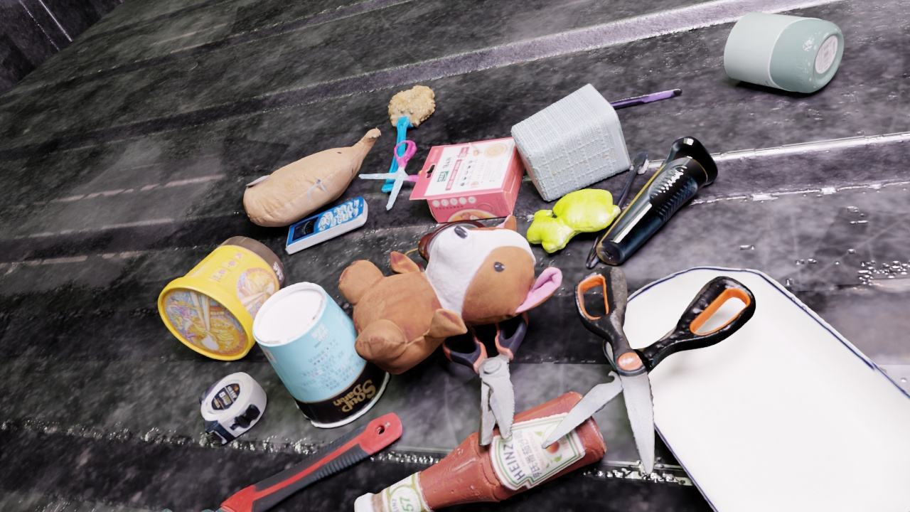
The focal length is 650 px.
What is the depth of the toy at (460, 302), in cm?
62.3
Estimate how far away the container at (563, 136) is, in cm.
78.9
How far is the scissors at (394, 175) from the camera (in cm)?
91.5
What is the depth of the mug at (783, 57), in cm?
78.4
